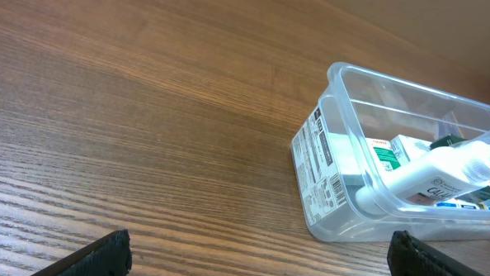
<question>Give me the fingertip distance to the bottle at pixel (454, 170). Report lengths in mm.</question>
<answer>~169 millimeters.</answer>
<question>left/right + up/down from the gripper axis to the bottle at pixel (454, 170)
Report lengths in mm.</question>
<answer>Right 139 millimeters, down 25 millimeters.</answer>
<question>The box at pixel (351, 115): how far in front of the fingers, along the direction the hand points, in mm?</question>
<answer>~107 millimeters.</answer>
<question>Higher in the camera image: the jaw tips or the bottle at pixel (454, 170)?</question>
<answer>The bottle at pixel (454, 170).</answer>
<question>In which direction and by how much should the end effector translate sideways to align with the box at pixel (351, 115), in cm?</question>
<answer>Right 6.3 centimeters.</answer>
